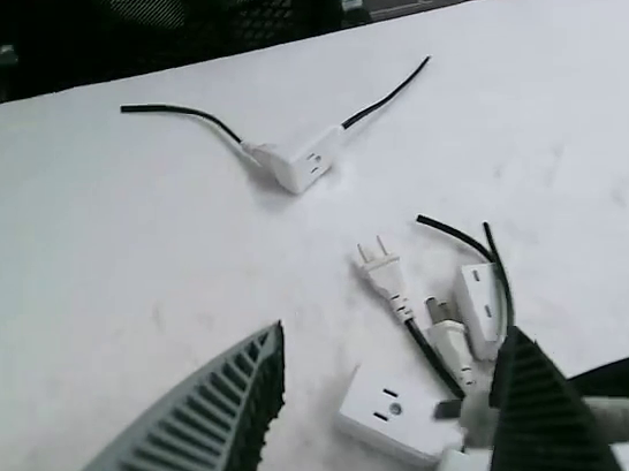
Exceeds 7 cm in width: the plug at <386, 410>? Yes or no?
No.

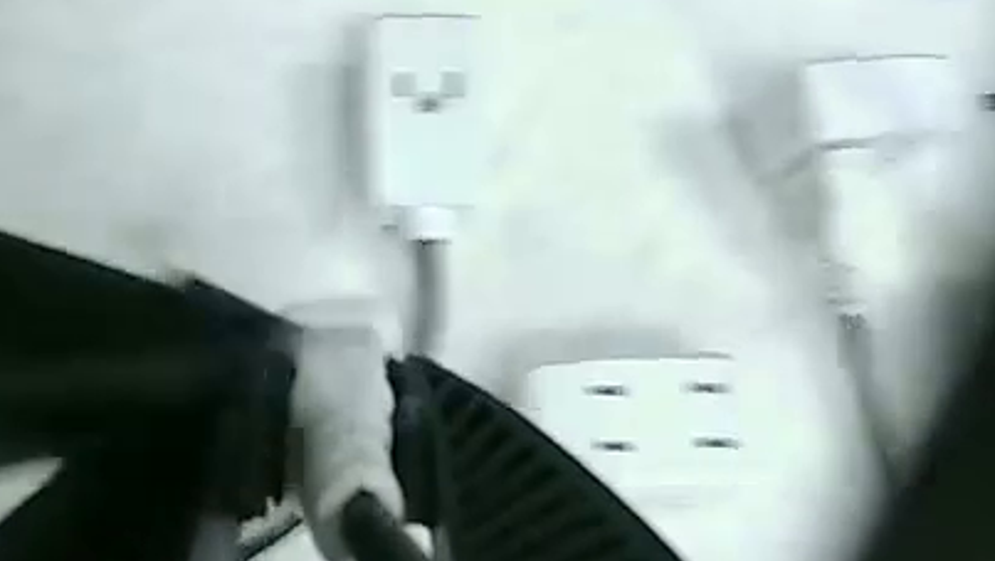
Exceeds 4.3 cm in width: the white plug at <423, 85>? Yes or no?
No.

